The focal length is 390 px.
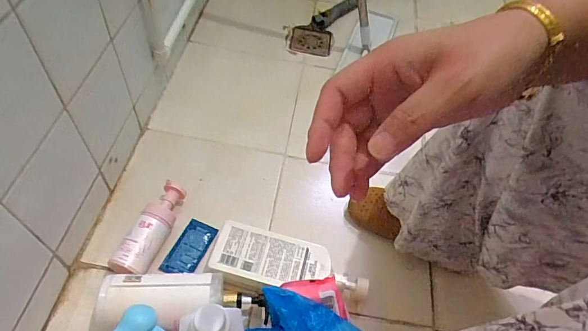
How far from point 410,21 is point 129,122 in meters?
0.934

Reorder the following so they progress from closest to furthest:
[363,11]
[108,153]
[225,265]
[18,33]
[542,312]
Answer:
[542,312] → [18,33] → [225,265] → [108,153] → [363,11]

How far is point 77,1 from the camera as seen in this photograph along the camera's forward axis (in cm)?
56.3

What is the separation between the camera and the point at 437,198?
22.08 inches

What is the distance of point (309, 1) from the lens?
1300 mm

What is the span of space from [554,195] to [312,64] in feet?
2.420

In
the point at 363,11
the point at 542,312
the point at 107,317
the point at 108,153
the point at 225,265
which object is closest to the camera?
the point at 542,312

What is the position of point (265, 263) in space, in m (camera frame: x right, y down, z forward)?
(-0.046, 0.160, 0.633)

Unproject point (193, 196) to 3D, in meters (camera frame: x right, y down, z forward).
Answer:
(-0.203, 0.063, 0.782)

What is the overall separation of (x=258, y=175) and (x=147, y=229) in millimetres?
266

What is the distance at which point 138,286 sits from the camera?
1.837 feet

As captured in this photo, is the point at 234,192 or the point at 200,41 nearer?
the point at 234,192

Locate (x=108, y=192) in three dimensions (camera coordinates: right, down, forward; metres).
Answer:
(-0.347, 0.050, 0.729)

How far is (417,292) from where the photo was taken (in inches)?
26.83

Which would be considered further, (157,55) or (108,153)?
(157,55)

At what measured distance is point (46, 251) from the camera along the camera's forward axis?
22.41 inches

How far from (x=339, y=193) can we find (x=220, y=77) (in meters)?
0.879

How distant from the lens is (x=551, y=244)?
48.7 cm

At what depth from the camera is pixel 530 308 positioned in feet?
2.334

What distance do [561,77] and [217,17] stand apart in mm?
1009

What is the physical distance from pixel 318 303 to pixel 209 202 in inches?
12.93

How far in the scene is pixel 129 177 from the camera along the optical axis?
76.2cm
